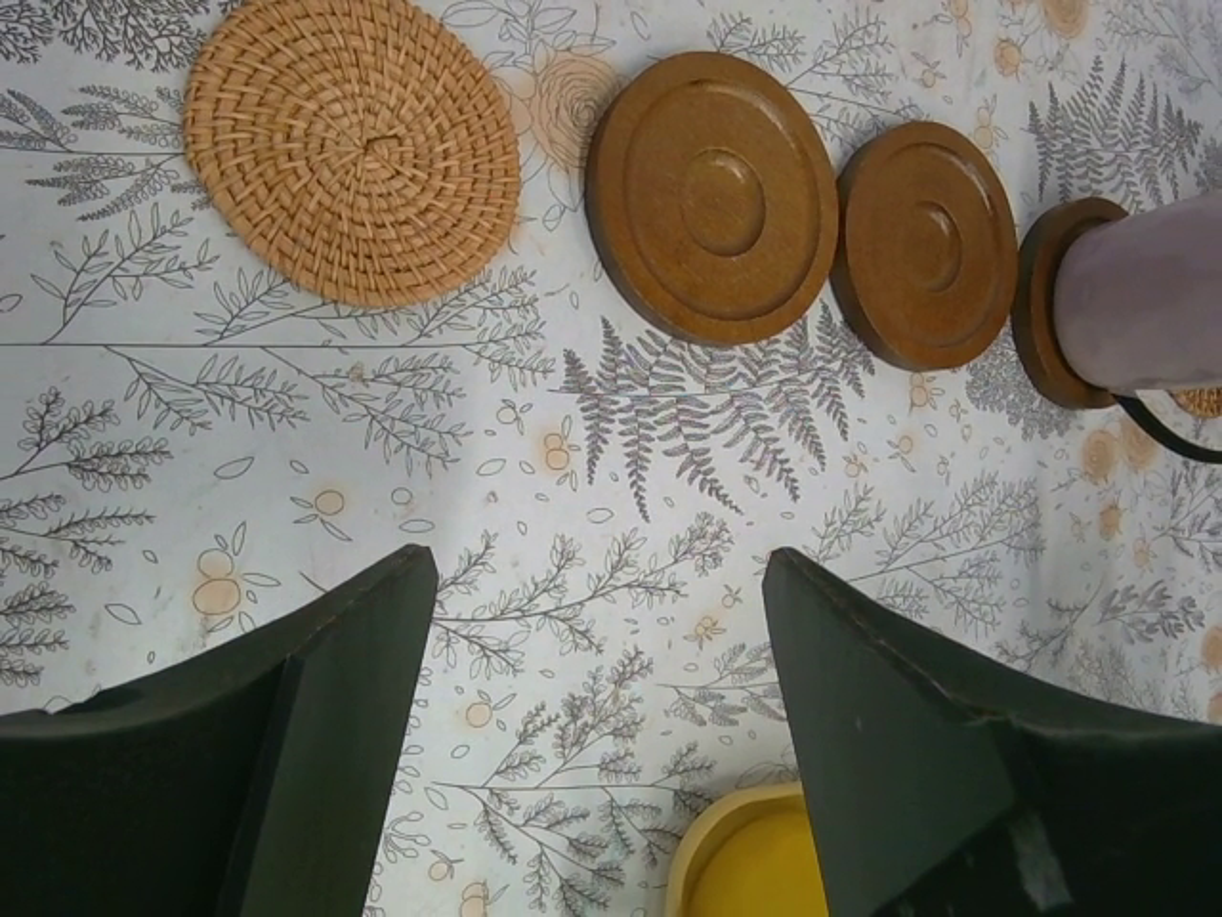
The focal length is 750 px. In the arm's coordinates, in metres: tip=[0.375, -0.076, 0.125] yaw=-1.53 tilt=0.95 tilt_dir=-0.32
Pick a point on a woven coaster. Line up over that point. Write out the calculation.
Woven coaster: pixel (354, 142)
Spot straight below the gripper: (450, 520)
Error right in the image ≈ -0.033 m
Error up in the image ≈ 0.118 m
Image right, in the arm's axes = (cos(yaw), sin(yaw)) = (cos(-1.53), sin(-1.53)) = (0.041, -0.999)
Image up, in the arm's axes = (-sin(yaw), cos(yaw)) = (0.999, 0.041)
Move = error right · image right + error up · image up = -0.033 · (0.041, -0.999) + 0.118 · (0.999, 0.041) = (0.117, 0.038) m
Goal = tip + move = (0.375, -0.076) + (0.117, 0.038) = (0.492, -0.038) m
Length of the move = √(0.117² + 0.038²) = 0.123 m
Lined up already (within 0.02 m)? 0.123 ≥ 0.02, so no
